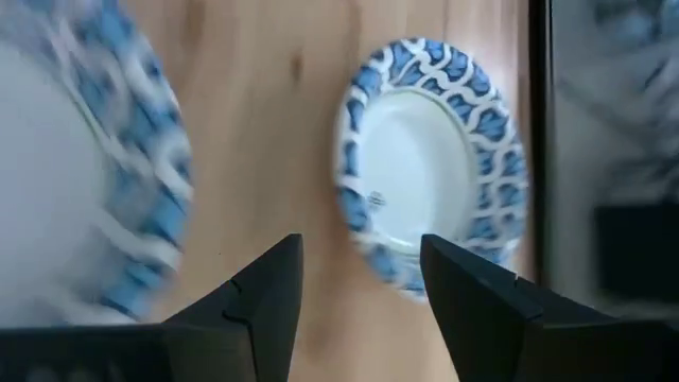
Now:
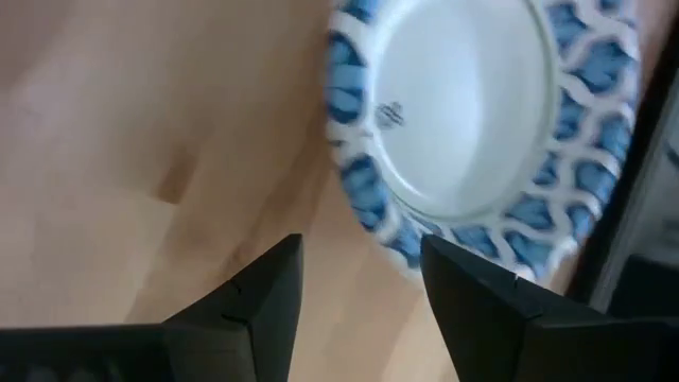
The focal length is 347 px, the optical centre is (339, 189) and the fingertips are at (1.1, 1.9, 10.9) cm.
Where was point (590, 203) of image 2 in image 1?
[516, 212]
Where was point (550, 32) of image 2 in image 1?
[454, 113]
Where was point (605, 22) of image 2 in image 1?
[483, 102]
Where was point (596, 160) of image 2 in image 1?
[511, 183]
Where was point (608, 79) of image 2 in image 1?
[498, 132]
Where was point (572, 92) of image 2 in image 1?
[480, 144]
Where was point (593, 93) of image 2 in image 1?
[493, 142]
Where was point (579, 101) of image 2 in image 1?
[487, 147]
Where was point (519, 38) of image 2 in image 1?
[436, 122]
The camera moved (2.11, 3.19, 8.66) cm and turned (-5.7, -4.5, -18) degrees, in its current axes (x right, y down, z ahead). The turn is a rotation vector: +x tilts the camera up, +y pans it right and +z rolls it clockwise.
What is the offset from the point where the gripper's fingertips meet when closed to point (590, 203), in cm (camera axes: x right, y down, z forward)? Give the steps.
Match in image 1: (516, 212)
Lens distortion: small
Without the rotation = (516, 212) rotated by (5.7, 4.5, 18) degrees = (538, 238)
Shift in x = 538 - 590 = -52 px
Pixels from centre = 538 - 339 = 199 px
Depth = (focal length * move right - pixels from centre * move ahead) / shift = (347 * 2.11 - 199 * 8.66) / (-52) = (732.17 - 1723.34) / (-52) = -991.17 / (-52) = 19.1 cm
Right of the camera ~ 14.1 cm
Down from the camera ~ 0.7 cm
From the fingertips = (right, down, depth) - fingertips = (14.1, 0.7, 19.1) - (1.1, 1.9, 10.9) = (13.0, -1.2, 8.2) cm
Between the fingers? no
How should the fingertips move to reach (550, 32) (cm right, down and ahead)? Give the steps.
Match in image 1: (454, 113)
Lens distortion: small
Without the rotation = (454, 113) rotated by (5.7, 4.5, 18) degrees = (512, 120)
Shift in y = 120 - 32 = 88 px
Pixels from centre = 120 - 189 = -69 px
Depth = (focal length * move down - pixels from centre * move ahead) / shift = (347 * 3.19 - (-69) * 8.66) / 88 = (1106.93 - (-597.54)) / 88 = 1704.47 / 88 = 19.4 cm
Right of the camera ~ 12.0 cm
Down from the camera ~ -8.9 cm
From the fingertips = (right, down, depth) - fingertips = (12.0, -8.9, 19.4) - (1.1, 1.9, 10.9) = (10.9, -10.8, 8.5) cm
Between the fingers? no
